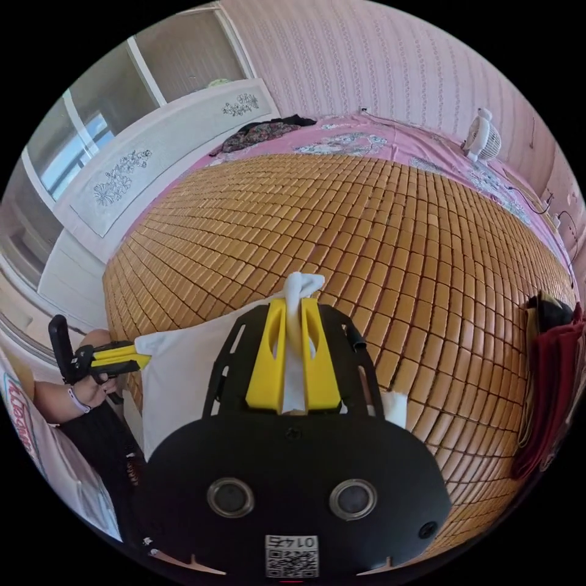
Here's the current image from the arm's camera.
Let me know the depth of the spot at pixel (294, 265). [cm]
26.4 cm, roughly.
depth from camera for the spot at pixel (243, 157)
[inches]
I'd estimate 25.2 in.
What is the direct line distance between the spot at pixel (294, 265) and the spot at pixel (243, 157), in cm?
I get 78.0 cm.
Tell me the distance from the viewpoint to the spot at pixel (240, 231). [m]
About 0.339 m from the camera.
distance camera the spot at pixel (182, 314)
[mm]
Its depth is about 273 mm.
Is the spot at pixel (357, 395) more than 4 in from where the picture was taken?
No.
